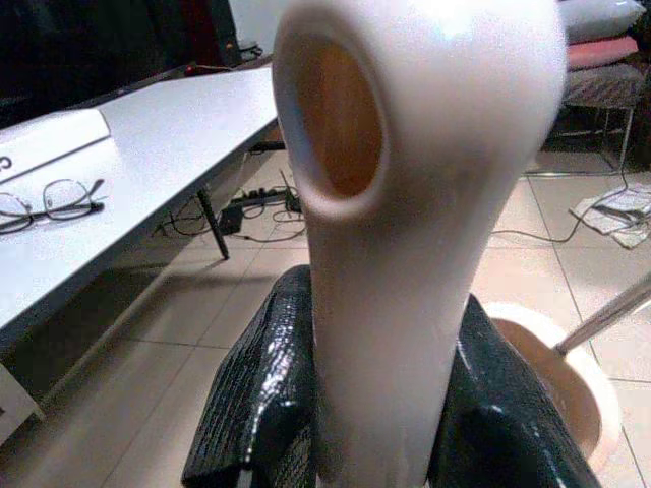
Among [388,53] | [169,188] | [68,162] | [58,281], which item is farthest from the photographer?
[68,162]

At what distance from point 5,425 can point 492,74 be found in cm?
127.2

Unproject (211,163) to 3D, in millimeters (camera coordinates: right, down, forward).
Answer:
(-161, -113, 556)

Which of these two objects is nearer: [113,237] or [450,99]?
[450,99]

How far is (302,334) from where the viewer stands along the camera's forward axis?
0.213 ft

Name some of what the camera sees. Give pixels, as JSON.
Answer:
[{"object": "cream broom handle", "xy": [407, 203]}]

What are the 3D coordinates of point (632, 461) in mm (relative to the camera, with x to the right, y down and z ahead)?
(545, 386, 752)

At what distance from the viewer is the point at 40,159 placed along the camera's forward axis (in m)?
0.690

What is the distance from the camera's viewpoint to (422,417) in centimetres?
6.1

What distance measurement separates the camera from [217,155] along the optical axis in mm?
580

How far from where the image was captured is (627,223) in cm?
129.4

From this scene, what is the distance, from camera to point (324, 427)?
6.2cm

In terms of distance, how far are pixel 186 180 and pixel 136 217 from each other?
0.303ft

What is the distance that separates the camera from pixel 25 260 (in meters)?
0.386

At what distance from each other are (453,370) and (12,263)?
1.480 feet

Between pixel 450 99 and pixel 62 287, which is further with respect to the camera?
pixel 62 287

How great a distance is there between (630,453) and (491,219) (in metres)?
0.951

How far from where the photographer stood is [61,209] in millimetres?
468
